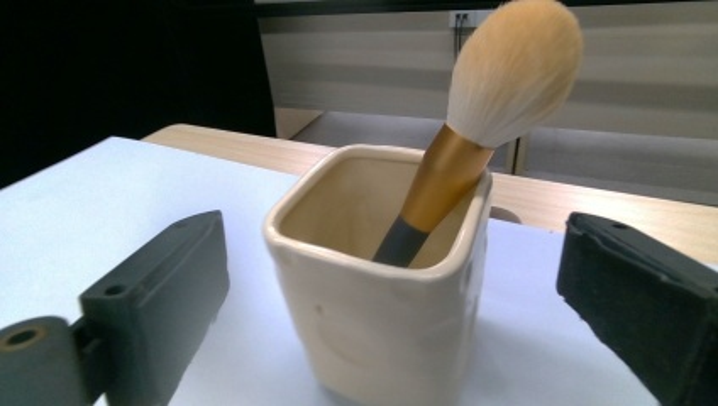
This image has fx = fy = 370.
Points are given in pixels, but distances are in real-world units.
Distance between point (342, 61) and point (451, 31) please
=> 0.45 m
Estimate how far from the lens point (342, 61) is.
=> 1.49 m
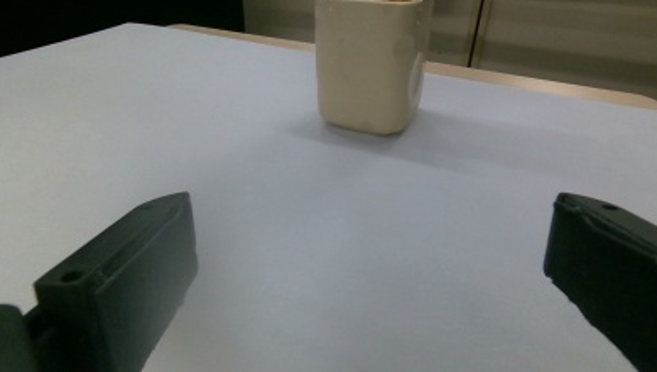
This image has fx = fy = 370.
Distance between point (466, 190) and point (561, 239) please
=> 0.18 m
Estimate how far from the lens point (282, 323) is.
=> 0.18 m
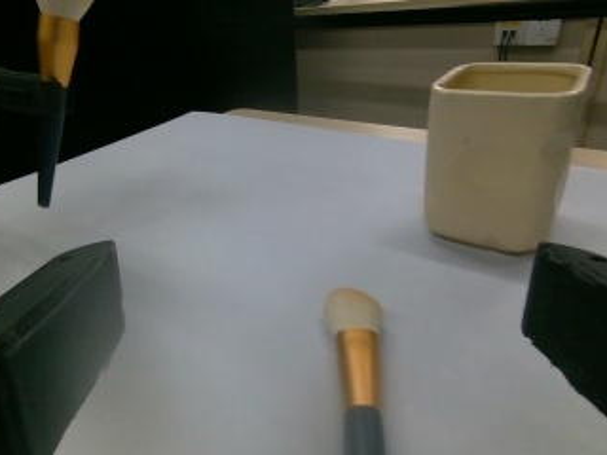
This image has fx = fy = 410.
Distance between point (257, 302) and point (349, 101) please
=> 1.59 m
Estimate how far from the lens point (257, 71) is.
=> 1.31 m
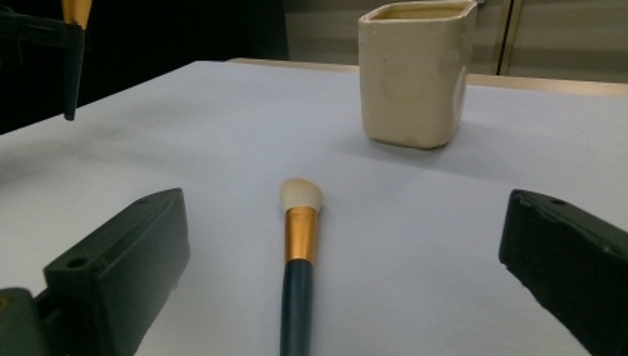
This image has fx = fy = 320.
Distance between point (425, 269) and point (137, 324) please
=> 0.16 m
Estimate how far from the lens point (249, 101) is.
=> 0.44 m
